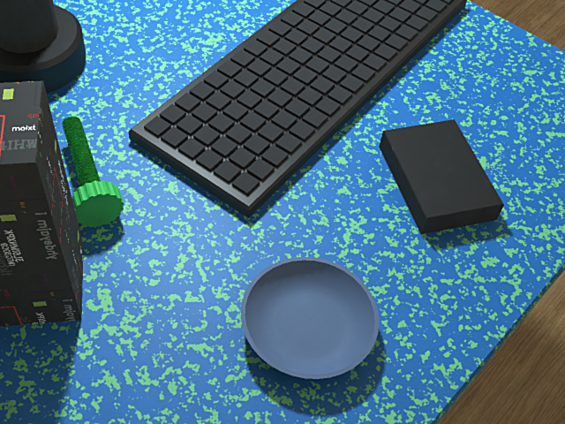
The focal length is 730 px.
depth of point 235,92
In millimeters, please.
637 mm
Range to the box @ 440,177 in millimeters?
589 mm
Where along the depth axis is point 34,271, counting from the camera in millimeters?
454 mm
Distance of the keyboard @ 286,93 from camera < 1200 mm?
Yes
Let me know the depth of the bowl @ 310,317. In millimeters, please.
521 mm
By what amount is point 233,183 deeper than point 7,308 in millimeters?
91 mm
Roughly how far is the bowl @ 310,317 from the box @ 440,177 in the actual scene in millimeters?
163 mm
